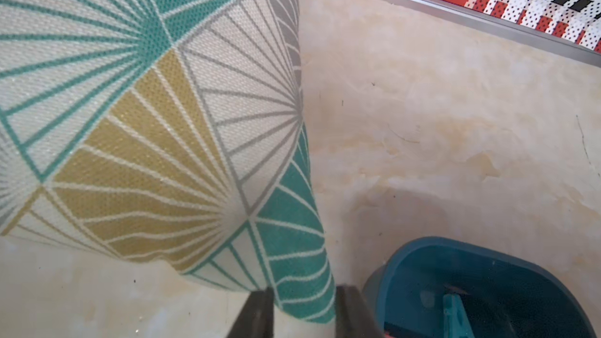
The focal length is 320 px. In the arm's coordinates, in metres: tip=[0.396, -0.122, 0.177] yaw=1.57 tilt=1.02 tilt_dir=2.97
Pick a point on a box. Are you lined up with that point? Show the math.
Box: at (535, 285)
Where the gripper would land if lowered vertically: (242, 315)
Offset right in the image ≈ 0.218 m
Offset up in the image ≈ 0.018 m
Image right, in the arm's axes = (cos(yaw), sin(yaw)) = (cos(1.57), sin(1.57)) = (0.001, 1.000)
Image up, in the arm's axes = (-sin(yaw), cos(yaw)) = (-1.000, 0.001)
Move = offset right · image right + offset up · image up = 0.218 · (0.001, 1.000) + 0.018 · (-1.000, 0.001) = (-0.018, 0.218) m
New position = tip + move = (0.396, -0.122) + (-0.018, 0.218) = (0.378, 0.096) m
Distance to move = √((-0.018)² + 0.218²) = 0.219 m
Lined up (within 0.02 m)? 0.219 ≥ 0.02, so no
